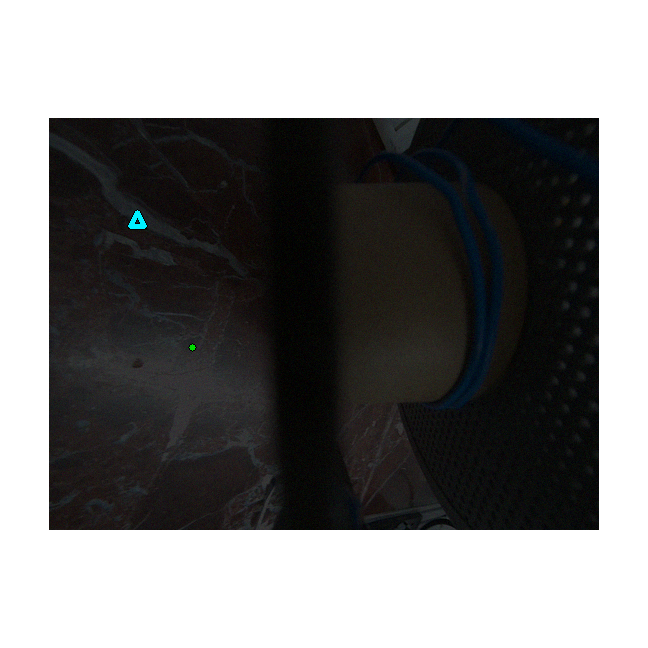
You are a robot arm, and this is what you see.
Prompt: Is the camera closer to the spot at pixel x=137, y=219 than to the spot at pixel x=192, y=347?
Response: Yes

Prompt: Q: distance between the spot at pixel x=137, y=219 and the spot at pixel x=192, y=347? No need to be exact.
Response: 0.08 metres

